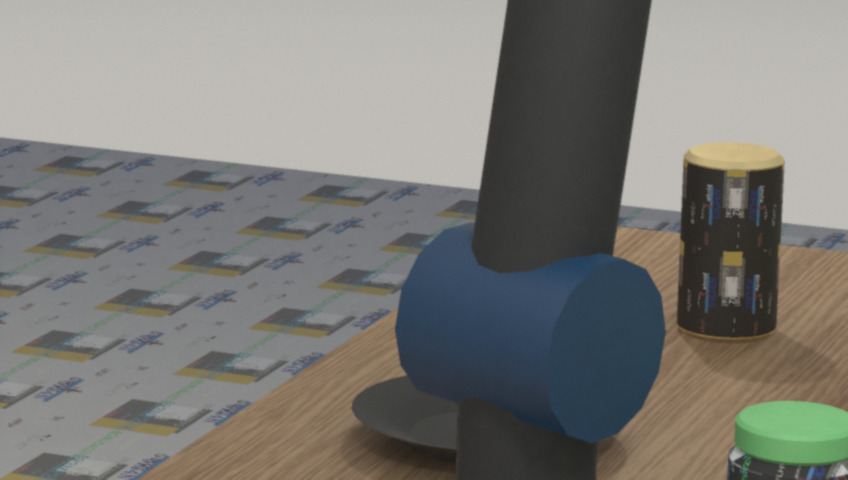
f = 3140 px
The can at (x=730, y=242) has a depth from the camera of 6.7 feet.
The depth of the point at (x=555, y=439) is 4.9 feet.
In this image, the depth of the point at (x=468, y=423) is roughly 5.0 feet.
Along the camera's viewing axis, the point at (x=563, y=61) is 4.9 feet out.
Depth comparison of the point at (x=689, y=311) and the point at (x=412, y=330): the farther is the point at (x=689, y=311).
In camera coordinates, the point at (x=431, y=363) has a depth of 5.0 feet.
The distance between the camera and the point at (x=586, y=260) comes out to 4.9 feet.
